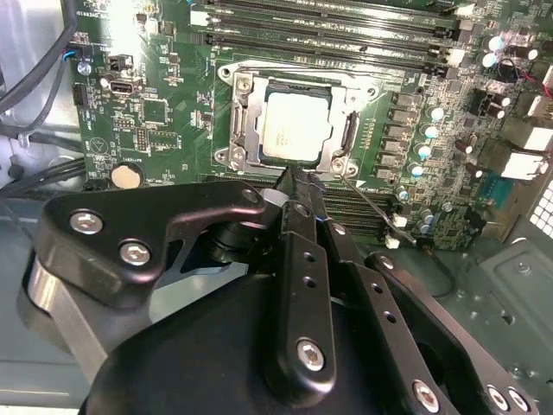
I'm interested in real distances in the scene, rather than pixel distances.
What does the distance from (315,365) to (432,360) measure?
0.167ft

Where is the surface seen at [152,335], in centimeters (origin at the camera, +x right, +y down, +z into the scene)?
(-2.2, 2.3, 6.1)

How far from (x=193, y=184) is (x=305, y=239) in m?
0.04

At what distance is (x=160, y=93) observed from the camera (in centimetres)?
22.0

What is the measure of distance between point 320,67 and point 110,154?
155mm

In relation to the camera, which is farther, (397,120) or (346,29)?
(397,120)

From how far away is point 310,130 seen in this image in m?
0.23

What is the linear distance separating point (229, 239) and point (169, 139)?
0.15m

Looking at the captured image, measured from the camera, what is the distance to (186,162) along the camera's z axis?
0.24 m

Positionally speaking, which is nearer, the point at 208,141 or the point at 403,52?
the point at 403,52

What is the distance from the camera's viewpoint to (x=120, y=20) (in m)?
0.20

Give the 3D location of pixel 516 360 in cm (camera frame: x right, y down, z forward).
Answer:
(13.7, 8.8, 19.2)

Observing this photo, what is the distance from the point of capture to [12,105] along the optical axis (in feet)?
0.55

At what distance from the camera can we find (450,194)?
260 millimetres

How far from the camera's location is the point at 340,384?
67mm

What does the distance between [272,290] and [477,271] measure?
208 millimetres

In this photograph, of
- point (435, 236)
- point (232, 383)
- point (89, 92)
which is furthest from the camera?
point (435, 236)

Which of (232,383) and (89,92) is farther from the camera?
(89,92)

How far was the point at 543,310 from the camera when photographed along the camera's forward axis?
0.19 metres

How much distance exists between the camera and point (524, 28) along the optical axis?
0.20m

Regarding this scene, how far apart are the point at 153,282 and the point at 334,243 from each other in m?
0.06

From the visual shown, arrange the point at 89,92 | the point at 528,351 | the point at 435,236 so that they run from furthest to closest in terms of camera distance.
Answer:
the point at 435,236
the point at 89,92
the point at 528,351

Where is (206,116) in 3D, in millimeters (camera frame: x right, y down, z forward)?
(-46, -59, 228)
